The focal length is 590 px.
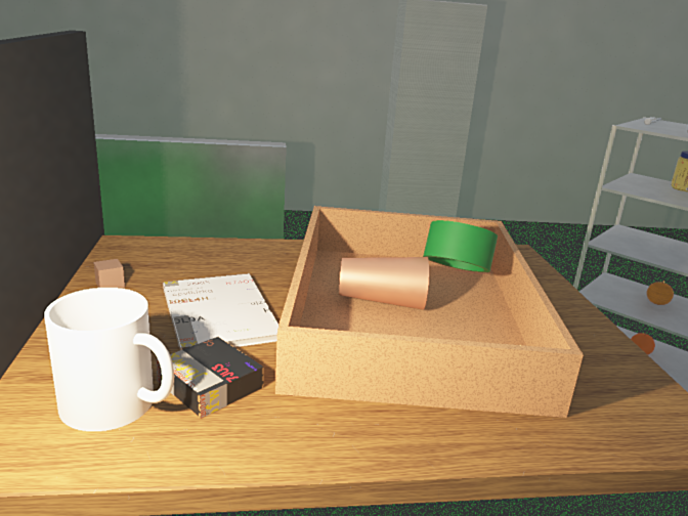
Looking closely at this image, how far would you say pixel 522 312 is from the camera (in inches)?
29.72

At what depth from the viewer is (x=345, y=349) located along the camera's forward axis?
58.4cm

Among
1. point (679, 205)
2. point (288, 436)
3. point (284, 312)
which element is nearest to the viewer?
point (288, 436)

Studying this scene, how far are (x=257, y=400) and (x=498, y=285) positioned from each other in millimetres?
445

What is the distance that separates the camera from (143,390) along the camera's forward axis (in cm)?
55.1

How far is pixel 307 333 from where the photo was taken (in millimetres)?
579

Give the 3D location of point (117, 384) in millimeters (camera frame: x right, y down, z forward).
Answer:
(-202, 112, 529)

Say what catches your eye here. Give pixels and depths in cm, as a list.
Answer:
- book (219, 311): 73.9 cm
- mug (104, 359): 51.4 cm
- box (212, 376): 58.2 cm

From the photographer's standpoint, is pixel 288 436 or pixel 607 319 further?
pixel 607 319

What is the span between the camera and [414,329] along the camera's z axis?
2.448 feet

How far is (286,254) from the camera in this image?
3.113 ft

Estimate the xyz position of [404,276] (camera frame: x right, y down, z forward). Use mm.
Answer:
(78, 24, 760)

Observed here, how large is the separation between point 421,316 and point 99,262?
1.432 feet

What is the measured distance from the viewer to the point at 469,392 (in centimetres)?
59.7

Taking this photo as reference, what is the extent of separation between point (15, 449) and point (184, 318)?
0.794ft

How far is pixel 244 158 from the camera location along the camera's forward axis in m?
2.043

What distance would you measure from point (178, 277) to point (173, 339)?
169mm

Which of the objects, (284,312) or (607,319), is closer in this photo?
(284,312)
